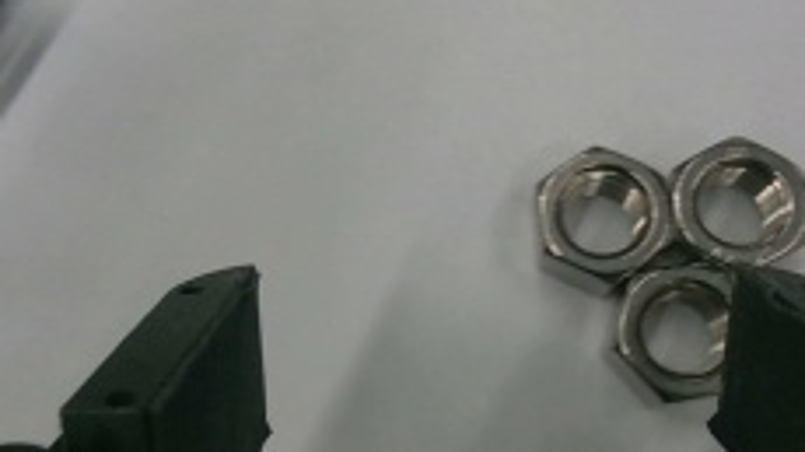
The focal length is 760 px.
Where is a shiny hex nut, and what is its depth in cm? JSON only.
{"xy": [600, 173], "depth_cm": 12.7}
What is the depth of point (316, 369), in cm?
13.2
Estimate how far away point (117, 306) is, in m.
0.137
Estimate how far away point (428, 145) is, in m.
0.140
